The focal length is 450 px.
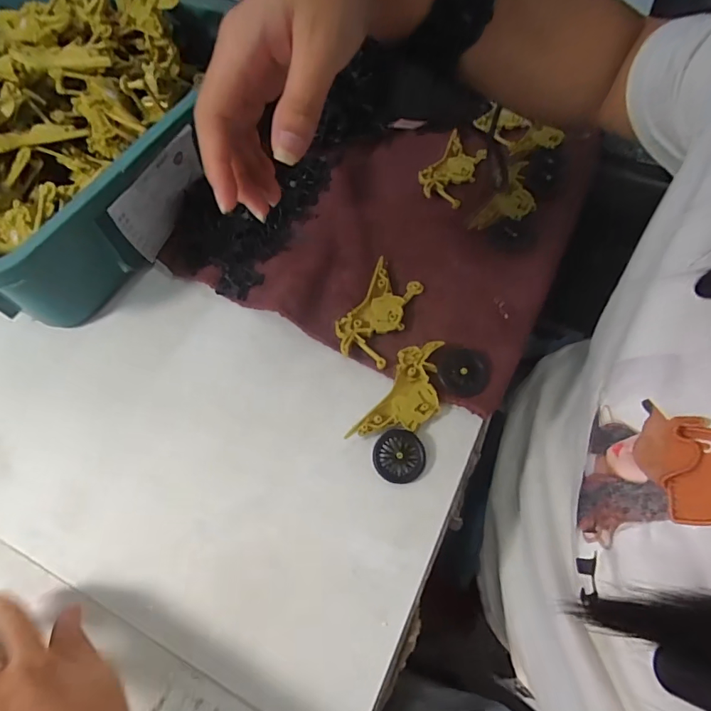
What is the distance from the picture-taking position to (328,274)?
0.415 metres

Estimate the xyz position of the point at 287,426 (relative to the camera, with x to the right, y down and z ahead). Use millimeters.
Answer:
(-54, 56, 357)

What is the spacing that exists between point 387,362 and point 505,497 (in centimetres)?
18.1

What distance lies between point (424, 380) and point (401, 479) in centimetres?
7.8

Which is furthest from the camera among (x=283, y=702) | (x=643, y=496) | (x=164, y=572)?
(x=164, y=572)

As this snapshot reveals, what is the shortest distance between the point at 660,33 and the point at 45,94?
51.2cm

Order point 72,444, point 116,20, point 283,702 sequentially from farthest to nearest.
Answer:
point 116,20 → point 72,444 → point 283,702

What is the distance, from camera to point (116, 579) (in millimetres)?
307

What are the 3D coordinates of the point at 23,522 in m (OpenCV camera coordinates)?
(-0.240, 0.121, 0.326)

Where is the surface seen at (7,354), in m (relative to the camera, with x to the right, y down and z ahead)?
(-0.297, -0.001, 0.385)

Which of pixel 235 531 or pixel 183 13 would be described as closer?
pixel 235 531

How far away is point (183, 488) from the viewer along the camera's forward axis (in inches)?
13.30

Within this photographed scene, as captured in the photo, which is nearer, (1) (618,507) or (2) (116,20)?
(1) (618,507)

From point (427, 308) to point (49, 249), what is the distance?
0.301 meters

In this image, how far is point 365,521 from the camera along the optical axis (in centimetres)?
32.2

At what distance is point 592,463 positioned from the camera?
242 mm

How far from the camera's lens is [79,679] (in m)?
0.224

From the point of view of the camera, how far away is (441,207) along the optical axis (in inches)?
17.44

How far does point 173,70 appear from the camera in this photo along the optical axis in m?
0.456

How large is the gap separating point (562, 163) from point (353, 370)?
303 millimetres

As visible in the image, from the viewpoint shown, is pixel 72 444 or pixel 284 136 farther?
pixel 72 444

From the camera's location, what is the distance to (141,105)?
408mm

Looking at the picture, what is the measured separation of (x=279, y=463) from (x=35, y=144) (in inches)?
13.97
